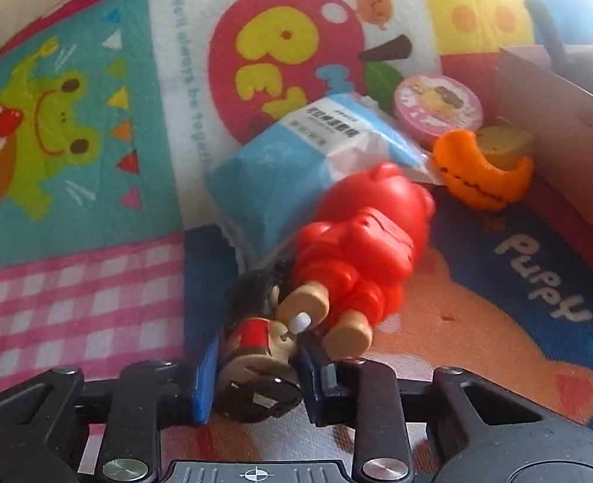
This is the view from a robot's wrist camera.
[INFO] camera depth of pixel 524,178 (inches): 8.4
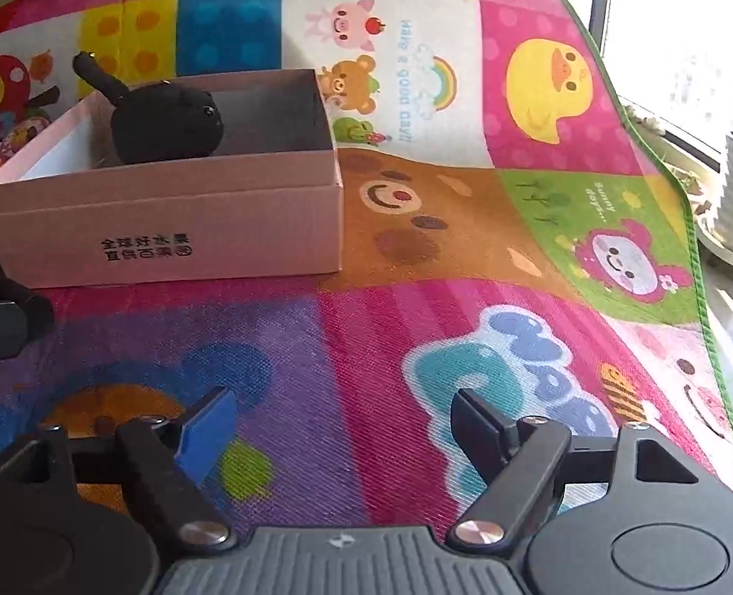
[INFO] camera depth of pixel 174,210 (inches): 8.1
